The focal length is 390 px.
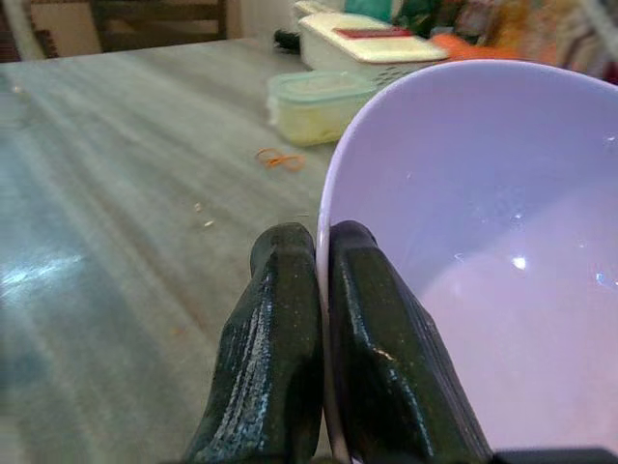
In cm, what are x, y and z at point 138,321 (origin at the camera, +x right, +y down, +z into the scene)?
(-7.9, 4.4, 18.1)

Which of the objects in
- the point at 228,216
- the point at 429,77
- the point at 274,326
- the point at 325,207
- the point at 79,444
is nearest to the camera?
the point at 274,326

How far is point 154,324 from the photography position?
0.181 m

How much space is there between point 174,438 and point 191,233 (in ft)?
0.392

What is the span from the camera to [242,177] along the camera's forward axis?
28.8 cm

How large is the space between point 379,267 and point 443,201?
7.7 cm

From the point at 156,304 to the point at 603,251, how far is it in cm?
18.8

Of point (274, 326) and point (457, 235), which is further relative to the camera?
point (457, 235)

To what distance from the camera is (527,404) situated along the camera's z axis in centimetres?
12.1

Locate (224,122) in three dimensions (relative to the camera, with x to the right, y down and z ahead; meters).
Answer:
(-0.079, -0.097, 0.369)

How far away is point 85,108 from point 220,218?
24.5cm

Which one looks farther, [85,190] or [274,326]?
[85,190]

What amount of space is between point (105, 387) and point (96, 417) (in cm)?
1.2

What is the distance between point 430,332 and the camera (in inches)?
2.47

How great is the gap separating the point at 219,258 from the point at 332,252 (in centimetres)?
14.5

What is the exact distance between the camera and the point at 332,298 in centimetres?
7.4

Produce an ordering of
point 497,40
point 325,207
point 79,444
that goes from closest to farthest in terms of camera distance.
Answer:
point 325,207 → point 79,444 → point 497,40

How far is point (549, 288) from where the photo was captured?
14.3 cm

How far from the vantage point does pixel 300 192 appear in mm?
272

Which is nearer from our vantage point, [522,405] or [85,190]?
[522,405]

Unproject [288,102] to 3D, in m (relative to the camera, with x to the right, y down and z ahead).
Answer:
(-0.016, -0.098, 0.314)

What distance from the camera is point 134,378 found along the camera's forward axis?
159 millimetres

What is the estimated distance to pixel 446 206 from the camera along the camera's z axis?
0.459 ft
